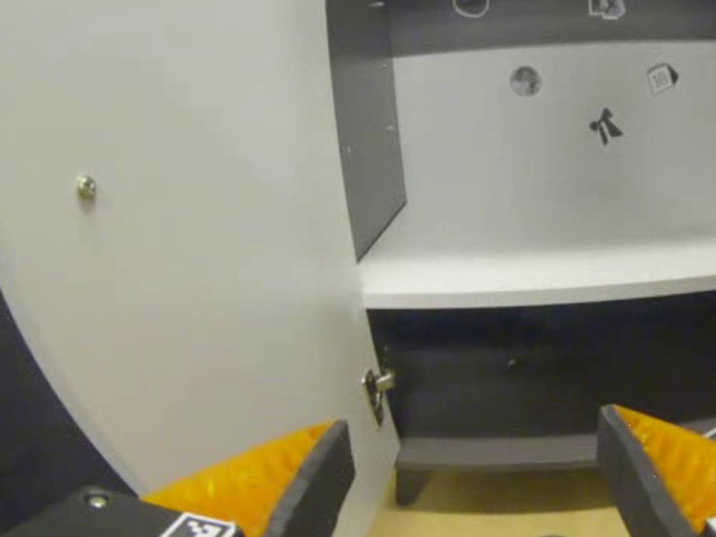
Let me check the distance from the spot at 478,534 to the spot at 516,66.
a) 54.5 cm
b) 33.1 cm
c) 20.1 cm
a)

How far away does the spot at 516,66 sit from the point where this was shot?
a) 75.4 cm
b) 45.8 cm
b)

Relative to the camera, is the spot at 478,534 nearer than the spot at 411,33?
a) No
b) Yes
b)

Straight-line distance, the spot at 664,168 to the spot at 682,283?
a) 24.4 cm
b) 52.2 cm
a)

dist the spot at 316,319 to the spot at 411,33?
a) 37.0 cm
b) 66.8 cm
c) 20.5 cm
a)

